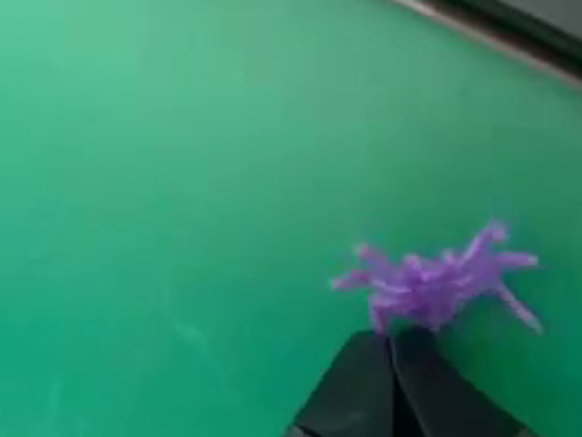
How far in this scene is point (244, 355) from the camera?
0.391 ft

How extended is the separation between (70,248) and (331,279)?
4.8 cm

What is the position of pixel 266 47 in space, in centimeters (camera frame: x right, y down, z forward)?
(-0.4, -2.7, 11.8)

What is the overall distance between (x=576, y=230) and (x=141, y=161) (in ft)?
0.232

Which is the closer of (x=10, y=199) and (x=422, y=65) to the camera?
(x=422, y=65)

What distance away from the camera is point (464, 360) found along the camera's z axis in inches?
4.24

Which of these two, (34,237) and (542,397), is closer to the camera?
(542,397)

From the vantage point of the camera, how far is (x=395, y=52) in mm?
112

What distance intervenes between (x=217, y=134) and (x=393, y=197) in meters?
0.031

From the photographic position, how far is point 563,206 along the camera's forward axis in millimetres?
105

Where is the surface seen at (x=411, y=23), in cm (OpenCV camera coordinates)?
(1.8, -3.0, 11.1)

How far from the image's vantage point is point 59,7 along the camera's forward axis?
0.426ft

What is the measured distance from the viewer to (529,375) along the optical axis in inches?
4.14

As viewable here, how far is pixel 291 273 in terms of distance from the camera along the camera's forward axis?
0.117 m

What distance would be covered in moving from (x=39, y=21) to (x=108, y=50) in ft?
0.049

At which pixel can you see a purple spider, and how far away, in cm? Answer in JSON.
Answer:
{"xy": [438, 282], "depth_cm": 10.7}

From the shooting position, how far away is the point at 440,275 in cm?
10.7
